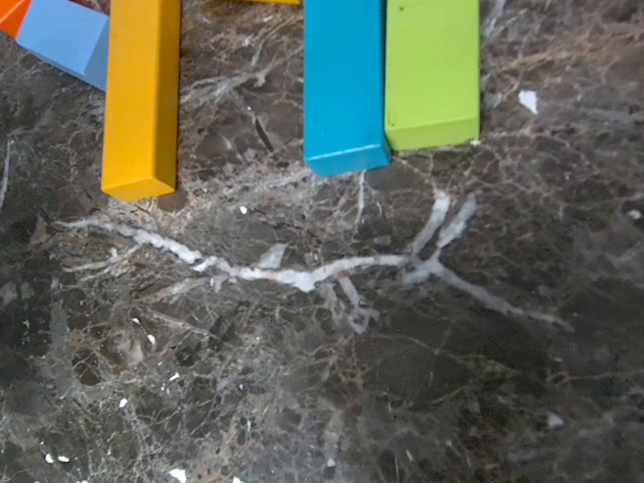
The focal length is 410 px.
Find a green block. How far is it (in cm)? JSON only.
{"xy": [431, 8], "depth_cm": 13.5}
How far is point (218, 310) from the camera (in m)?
0.168
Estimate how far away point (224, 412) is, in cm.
16.2
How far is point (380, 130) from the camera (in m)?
0.137
